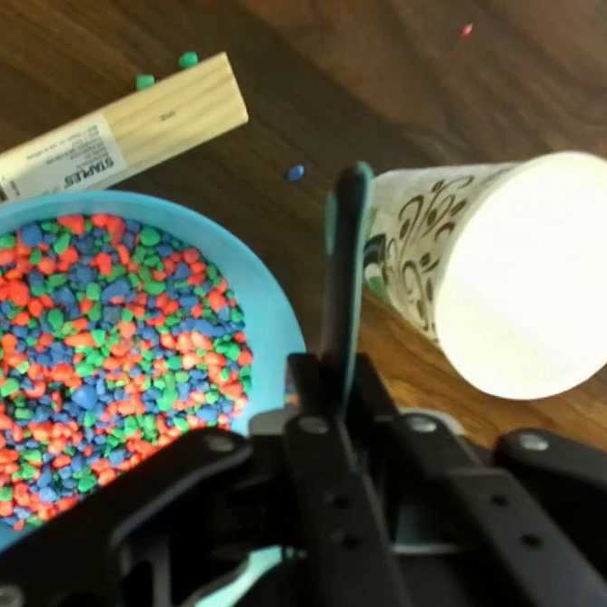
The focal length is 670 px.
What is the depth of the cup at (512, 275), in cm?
24.1
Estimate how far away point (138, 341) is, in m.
0.285
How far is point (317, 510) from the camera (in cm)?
9.4
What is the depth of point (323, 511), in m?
0.094
